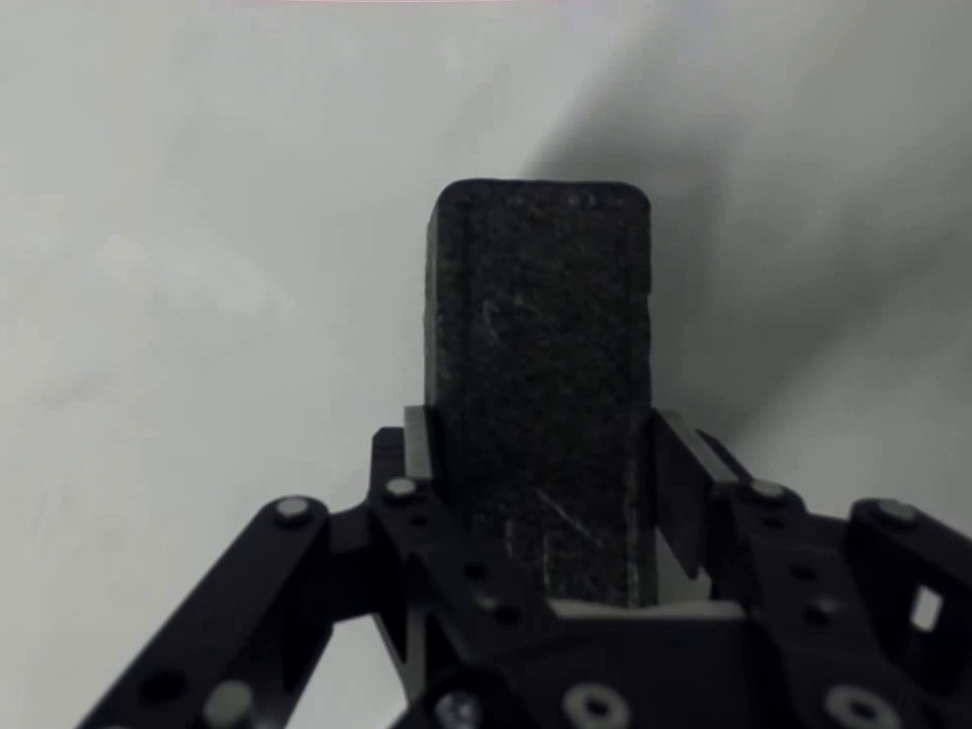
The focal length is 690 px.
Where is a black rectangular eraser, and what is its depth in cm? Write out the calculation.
Location: (540, 244)
Edge pixels: (426, 394), (650, 391)
Span in the image = sqrt((650 - 426)^2 + (394 - 391)^2) = 224 px
True span ≈ 5.0 cm
Distance = focal length * true span / span in the image = 690 * 5.0 / 224 = 15.4 cm
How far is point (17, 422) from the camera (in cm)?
23.7
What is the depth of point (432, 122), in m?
0.227
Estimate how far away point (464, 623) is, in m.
0.085
